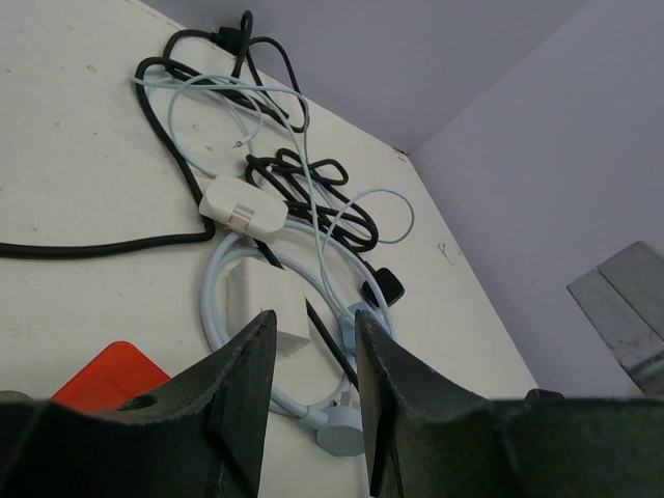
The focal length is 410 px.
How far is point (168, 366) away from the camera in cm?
23.1

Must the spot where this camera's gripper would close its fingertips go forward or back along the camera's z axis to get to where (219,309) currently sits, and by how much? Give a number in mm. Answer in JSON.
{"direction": "forward", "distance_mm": 130}

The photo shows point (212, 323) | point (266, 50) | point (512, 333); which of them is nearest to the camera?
point (212, 323)

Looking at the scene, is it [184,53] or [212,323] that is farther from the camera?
[184,53]

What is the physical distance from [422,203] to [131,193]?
557mm

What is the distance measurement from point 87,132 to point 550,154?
2.364 ft

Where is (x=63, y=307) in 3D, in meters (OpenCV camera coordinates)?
(-0.143, 0.029, 0.208)

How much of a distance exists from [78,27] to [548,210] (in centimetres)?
71.4

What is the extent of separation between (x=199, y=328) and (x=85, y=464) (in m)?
0.231

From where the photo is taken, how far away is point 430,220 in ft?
2.382

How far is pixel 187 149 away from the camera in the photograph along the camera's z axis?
1.153 feet

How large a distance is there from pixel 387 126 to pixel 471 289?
35.9cm

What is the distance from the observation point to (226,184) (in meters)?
0.319

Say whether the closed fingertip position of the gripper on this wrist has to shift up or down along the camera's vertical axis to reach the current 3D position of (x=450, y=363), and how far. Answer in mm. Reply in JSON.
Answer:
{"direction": "down", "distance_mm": 106}

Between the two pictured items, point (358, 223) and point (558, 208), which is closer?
point (358, 223)

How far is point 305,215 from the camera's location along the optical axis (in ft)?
1.335

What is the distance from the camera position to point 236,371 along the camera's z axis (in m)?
0.092

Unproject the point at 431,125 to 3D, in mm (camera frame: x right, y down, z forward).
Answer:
(194, -267, 846)

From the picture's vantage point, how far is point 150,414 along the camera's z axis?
2.56 inches

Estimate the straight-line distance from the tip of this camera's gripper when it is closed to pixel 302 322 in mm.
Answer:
147

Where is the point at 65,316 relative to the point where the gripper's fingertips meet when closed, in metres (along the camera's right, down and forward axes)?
(-0.132, 0.009, 0.058)

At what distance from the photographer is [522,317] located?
723 mm

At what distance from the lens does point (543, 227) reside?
0.719 metres

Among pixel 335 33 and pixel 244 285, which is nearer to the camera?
pixel 244 285

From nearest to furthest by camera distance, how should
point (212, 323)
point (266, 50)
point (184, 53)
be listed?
point (212, 323) < point (184, 53) < point (266, 50)

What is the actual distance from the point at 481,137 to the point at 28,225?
78.6 cm

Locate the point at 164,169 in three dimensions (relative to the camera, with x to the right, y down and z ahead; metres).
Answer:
(-0.137, -0.065, 0.317)
